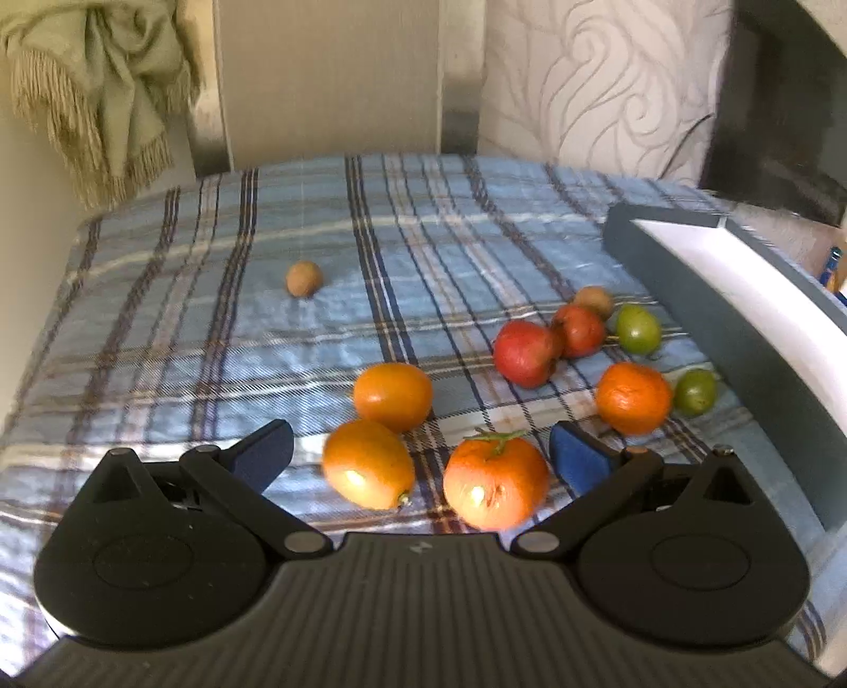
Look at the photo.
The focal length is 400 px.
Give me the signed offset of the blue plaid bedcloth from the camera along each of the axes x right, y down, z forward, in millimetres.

[-157, 4, 216]

